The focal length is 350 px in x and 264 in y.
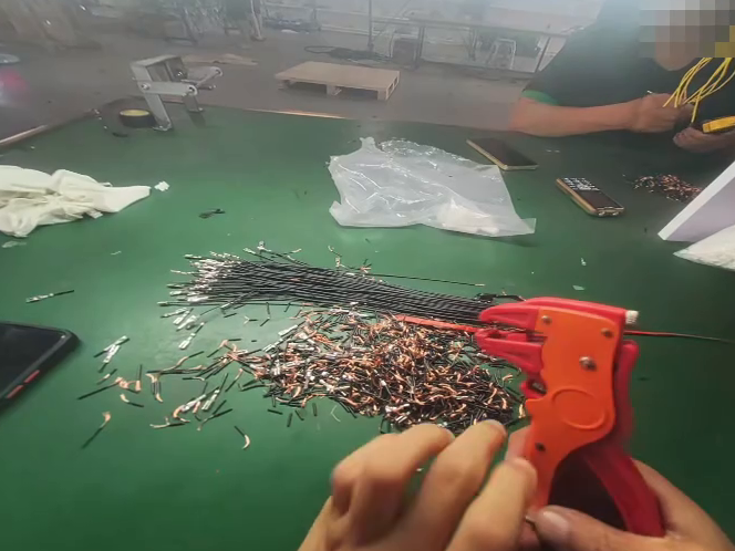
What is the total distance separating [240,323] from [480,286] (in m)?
0.231

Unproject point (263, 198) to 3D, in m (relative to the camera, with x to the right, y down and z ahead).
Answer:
(-0.138, -0.140, 0.485)

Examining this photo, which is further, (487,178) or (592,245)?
(487,178)

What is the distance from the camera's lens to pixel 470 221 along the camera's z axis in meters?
0.417

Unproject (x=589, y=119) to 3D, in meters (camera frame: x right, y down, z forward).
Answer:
(0.434, -0.407, 0.606)

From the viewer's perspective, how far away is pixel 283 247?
15.86 inches

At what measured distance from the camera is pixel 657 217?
1.572ft

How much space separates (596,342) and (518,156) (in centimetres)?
63.1

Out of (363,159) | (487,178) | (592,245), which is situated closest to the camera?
(592,245)

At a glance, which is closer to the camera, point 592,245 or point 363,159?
point 592,245

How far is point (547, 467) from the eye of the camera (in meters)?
0.167

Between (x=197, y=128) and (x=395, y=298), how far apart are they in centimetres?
62.8

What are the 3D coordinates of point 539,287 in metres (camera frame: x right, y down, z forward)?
(0.185, 0.018, 0.358)

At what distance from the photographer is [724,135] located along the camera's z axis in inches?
21.26

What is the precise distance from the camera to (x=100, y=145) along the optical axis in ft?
1.945

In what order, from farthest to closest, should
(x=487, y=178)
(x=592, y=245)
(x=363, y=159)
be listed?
1. (x=487, y=178)
2. (x=363, y=159)
3. (x=592, y=245)

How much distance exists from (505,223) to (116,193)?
478mm

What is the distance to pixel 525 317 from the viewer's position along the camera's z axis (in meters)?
0.168

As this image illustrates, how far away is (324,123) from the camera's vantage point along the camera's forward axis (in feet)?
2.389

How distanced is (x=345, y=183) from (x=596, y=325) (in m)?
0.382

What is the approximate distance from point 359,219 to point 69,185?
322 mm

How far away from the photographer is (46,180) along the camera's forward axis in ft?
1.383
